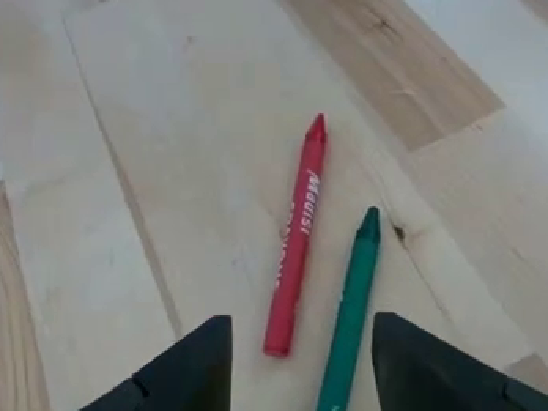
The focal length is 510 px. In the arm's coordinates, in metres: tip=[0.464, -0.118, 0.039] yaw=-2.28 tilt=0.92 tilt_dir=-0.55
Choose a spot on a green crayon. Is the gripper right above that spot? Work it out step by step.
Green crayon: at (342, 358)
Where the gripper would land: (322, 387)
Error right in the picture ≈ 0.006 m
Error up in the picture ≈ 0.008 m
Picture right, in the arm's axes = (cos(yaw), sin(yaw)) = (cos(-2.28), sin(-2.28)) = (-0.651, -0.759)
Picture up, in the arm's axes = (-sin(yaw), cos(yaw)) = (0.759, -0.651)
Move = error right × picture right + error up × picture up = 0.006 × (-0.651, -0.759) + 0.008 × (0.759, -0.651) = (0.002, -0.010) m
New position = tip + move = (0.464, -0.118) + (0.002, -0.010) = (0.466, -0.128) m
Length of the move = √(0.002² + (-0.010)²) = 0.010 m
Lined up (within 0.02 m)? 0.010 < 0.02, so yes
